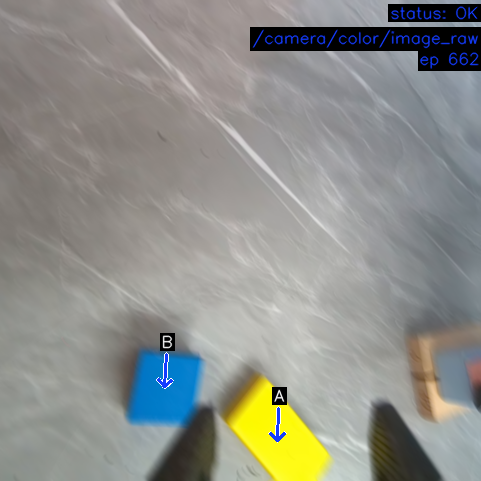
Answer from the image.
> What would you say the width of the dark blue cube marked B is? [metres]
0.030 m
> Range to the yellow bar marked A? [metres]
0.210 m
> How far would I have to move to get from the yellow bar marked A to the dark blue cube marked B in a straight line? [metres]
0.073 m
